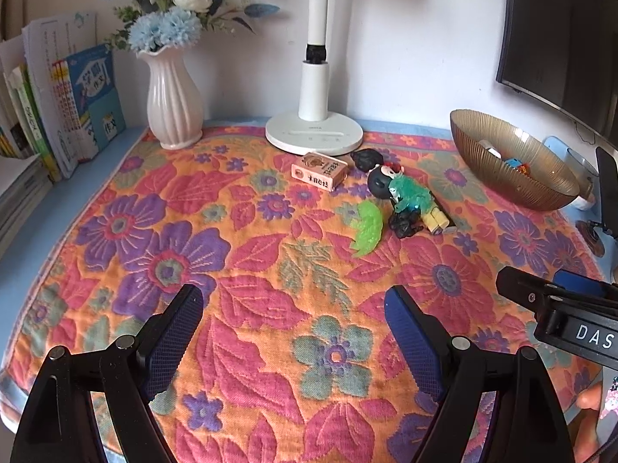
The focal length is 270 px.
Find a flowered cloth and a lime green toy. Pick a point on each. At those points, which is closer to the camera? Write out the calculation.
Flowered cloth: pixel (292, 388), depth ≈ 14.6 cm
Lime green toy: pixel (370, 224), depth ≈ 22.8 cm
Depths: 14.6 < 22.8
Closer: flowered cloth
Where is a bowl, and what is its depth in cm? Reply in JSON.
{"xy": [497, 175], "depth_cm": 26.3}
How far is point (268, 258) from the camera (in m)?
0.229
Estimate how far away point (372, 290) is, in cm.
20.3
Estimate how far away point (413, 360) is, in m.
0.077
